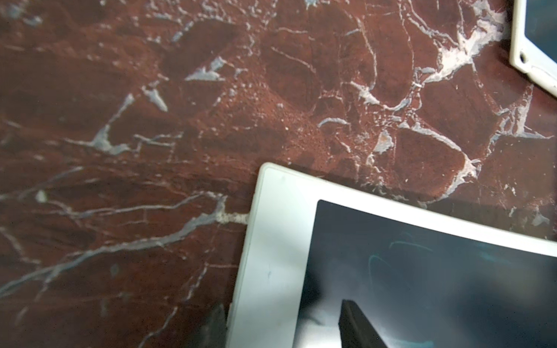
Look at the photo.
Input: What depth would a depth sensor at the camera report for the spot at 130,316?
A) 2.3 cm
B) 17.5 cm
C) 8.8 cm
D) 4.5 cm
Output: C
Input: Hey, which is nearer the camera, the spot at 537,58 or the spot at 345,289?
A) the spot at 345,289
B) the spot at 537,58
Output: A
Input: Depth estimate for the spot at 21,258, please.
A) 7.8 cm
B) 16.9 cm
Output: A
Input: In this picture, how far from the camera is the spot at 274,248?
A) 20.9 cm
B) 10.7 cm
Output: B
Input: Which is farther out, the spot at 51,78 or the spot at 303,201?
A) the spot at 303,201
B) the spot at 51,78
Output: A
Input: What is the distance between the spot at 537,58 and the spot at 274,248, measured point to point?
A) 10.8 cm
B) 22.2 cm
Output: B
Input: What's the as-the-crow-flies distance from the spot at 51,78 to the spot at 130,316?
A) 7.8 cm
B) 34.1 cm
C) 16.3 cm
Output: A
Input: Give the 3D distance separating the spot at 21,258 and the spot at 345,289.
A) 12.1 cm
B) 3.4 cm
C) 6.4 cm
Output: A
